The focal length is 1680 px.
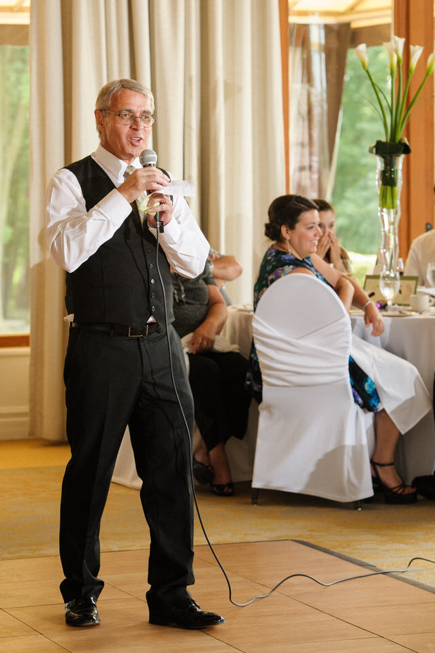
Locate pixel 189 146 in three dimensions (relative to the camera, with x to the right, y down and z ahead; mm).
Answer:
(-165, -1066, 9939)

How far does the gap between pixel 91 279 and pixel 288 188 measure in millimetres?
7019

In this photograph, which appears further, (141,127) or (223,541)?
(223,541)

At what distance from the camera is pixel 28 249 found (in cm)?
1019

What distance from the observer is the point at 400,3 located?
460 inches

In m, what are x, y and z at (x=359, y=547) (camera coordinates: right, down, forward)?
(0.50, 0.77, 5.85)

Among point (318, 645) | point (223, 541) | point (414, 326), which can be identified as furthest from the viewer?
point (414, 326)

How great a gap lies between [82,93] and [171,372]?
5255 mm

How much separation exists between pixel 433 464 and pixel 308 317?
2.94 ft

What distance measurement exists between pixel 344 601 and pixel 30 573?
1116 mm

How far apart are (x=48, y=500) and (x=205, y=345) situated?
1014mm

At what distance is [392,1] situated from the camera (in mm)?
11650

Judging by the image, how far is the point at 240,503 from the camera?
7.12 metres

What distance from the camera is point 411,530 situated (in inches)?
246

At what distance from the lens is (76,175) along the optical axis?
4.20 m

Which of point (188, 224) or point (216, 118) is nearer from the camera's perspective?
point (188, 224)

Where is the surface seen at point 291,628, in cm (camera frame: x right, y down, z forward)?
(19, 78, 436)

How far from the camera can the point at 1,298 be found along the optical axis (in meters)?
10.3

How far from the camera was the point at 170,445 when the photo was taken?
4.35m

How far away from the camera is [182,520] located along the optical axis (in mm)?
4363

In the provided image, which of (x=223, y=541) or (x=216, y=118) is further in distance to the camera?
(x=216, y=118)

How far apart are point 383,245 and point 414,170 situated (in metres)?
3.91

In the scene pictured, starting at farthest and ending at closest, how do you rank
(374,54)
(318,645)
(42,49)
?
(374,54)
(42,49)
(318,645)
